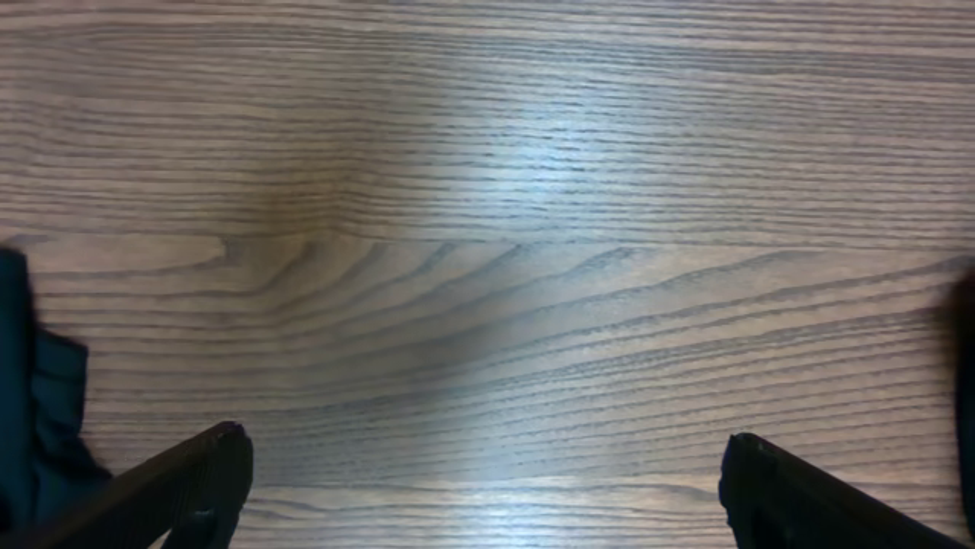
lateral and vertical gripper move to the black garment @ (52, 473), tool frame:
Left: 19.3 cm, then down: 10.2 cm
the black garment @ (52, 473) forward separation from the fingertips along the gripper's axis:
8.5 cm
